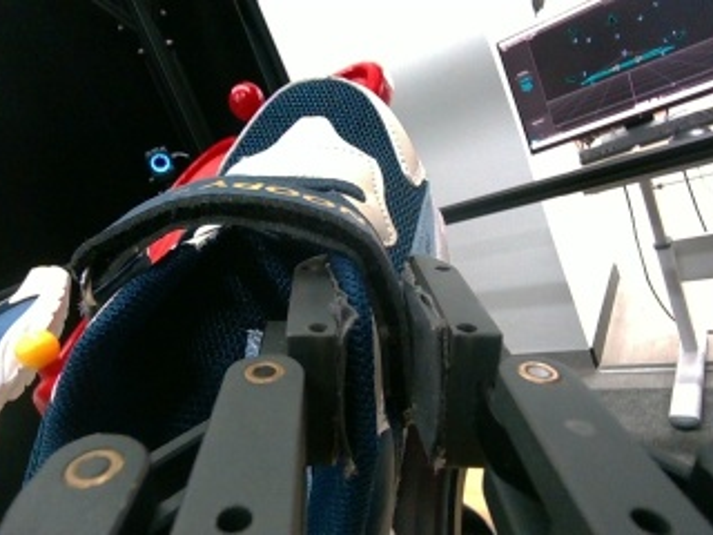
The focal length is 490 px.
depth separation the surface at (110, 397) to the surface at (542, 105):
1.41 metres
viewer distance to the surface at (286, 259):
0.12 metres
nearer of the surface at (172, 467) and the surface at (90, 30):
the surface at (172, 467)
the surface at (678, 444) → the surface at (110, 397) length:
1.56 metres
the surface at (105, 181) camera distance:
1.34 metres
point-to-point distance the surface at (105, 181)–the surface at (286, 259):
1.42 metres
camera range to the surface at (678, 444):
1.31 metres
